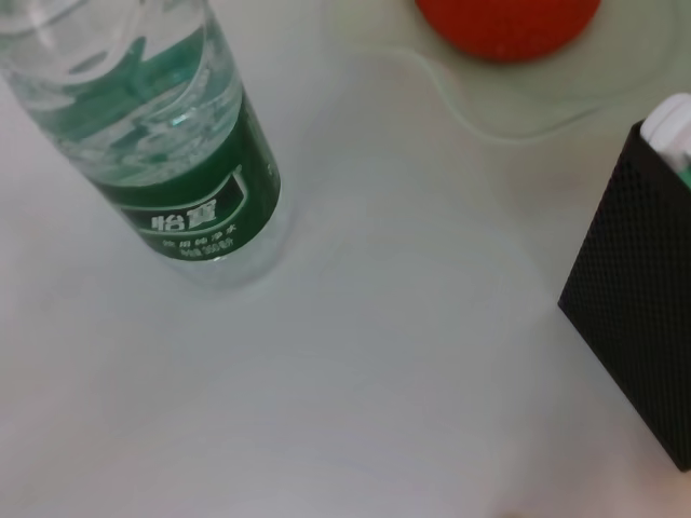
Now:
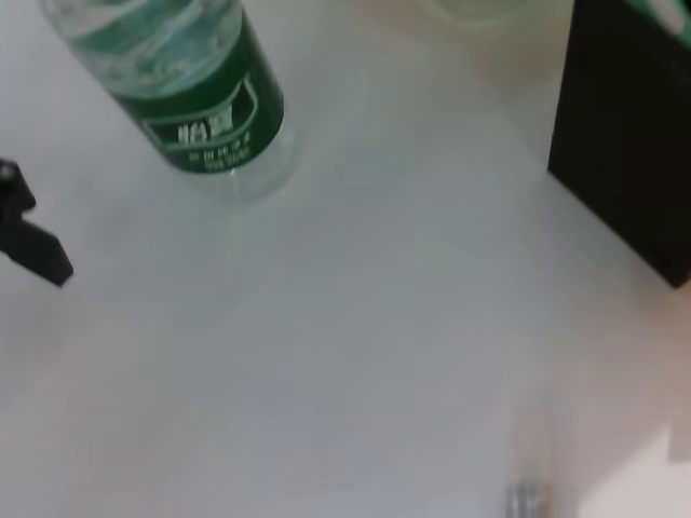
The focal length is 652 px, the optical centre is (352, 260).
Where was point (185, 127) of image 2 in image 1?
[159, 218]
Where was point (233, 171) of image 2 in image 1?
[216, 257]
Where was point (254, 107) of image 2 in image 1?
[242, 199]
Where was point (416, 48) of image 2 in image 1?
[436, 137]
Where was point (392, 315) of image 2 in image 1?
[363, 444]
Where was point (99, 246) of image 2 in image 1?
[61, 306]
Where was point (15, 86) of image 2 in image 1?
[8, 108]
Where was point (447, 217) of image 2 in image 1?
[441, 338]
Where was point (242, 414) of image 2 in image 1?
out of view
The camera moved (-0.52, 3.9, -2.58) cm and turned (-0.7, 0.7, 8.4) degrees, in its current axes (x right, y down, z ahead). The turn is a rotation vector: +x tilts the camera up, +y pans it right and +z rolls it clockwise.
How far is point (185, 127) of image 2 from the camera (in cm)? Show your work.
In image 1: (159, 218)
Lens distortion: small
With the camera's turn undone = (159, 218) rotated by (0.7, -0.7, -8.4) degrees = (146, 239)
Disparity in y = 239 − 127 = 112 px
Pixels from centre = 239 − 260 = -21 px
Depth = (focal length × move down − pixels from centre × move ahead) / disparity = (652 × 3.9 − (-21) × (-2.58)) / 112 = (2542.8 − 54.18) / 112 = 2488.62 / 112 = 22.2 cm
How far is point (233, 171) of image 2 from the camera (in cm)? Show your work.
In image 1: (216, 257)
Lens distortion: small
With the camera's turn undone = (216, 257) rotated by (0.7, -0.7, -8.4) degrees = (208, 270)
Disparity in y = 270 − 171 = 99 px
Pixels from centre = 270 − 260 = 10 px
Depth = (focal length × move down − pixels from centre × move ahead) / disparity = (652 × 3.9 − 10 × (-2.58)) / 99 = (2542.8 − (-25.8)) / 99 = 2568.6 / 99 = 25.9 cm
